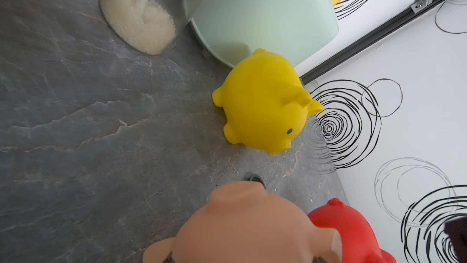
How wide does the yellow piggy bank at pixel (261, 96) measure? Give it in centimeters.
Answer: 10.7
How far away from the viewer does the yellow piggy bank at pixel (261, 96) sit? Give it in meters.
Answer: 0.221
